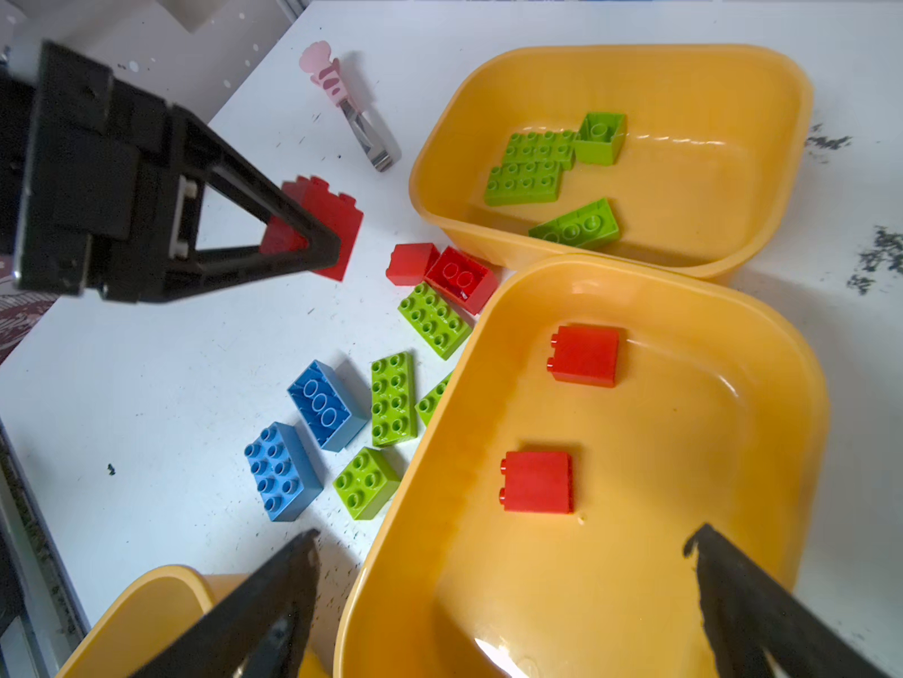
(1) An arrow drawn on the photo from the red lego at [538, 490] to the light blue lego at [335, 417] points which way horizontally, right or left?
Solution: left
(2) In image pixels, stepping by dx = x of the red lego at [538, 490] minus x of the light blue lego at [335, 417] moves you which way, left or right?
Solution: right
